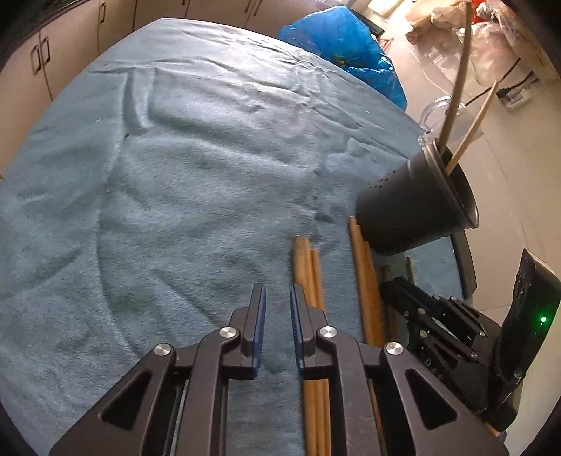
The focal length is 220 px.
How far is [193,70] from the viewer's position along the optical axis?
0.177m

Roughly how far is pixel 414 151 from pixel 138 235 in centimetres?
43.8

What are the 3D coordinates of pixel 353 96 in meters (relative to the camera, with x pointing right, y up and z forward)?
(0.128, 0.237, 0.298)

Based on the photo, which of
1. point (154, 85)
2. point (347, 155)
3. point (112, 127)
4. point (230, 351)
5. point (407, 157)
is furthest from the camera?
point (407, 157)

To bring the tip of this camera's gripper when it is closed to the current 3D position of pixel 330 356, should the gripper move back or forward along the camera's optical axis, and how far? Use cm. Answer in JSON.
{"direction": "back", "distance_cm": 6.2}

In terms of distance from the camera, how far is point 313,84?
25.7cm

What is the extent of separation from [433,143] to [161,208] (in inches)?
7.85

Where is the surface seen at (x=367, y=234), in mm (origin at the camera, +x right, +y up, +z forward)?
(82, 1, 189)

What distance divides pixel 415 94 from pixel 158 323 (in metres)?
0.977

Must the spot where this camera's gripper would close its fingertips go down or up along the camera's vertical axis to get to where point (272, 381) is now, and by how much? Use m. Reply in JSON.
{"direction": "down", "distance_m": 0.064}

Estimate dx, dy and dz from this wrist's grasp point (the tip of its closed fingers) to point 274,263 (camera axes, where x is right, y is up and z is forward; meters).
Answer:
(-0.003, 0.015, 0.018)

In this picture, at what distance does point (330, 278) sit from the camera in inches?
6.47

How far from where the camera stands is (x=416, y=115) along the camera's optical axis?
59.0 cm

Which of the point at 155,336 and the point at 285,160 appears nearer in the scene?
the point at 155,336

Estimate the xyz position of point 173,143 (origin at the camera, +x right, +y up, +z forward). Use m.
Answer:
(-0.082, 0.071, 0.144)

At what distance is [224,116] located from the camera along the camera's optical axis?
172mm

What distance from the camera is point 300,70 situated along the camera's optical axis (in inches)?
10.24

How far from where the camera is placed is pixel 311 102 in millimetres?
235

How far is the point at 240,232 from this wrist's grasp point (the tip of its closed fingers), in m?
0.047

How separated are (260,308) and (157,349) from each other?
5.2cm

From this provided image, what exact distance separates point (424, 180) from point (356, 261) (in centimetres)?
8.9

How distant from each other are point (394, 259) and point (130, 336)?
24.1cm

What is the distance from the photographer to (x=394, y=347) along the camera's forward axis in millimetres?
64

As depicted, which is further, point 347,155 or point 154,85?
point 347,155

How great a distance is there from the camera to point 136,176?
124 mm

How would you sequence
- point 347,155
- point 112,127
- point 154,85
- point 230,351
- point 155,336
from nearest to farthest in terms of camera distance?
1. point 230,351
2. point 155,336
3. point 112,127
4. point 154,85
5. point 347,155

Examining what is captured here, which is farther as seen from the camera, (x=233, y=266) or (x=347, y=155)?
(x=347, y=155)
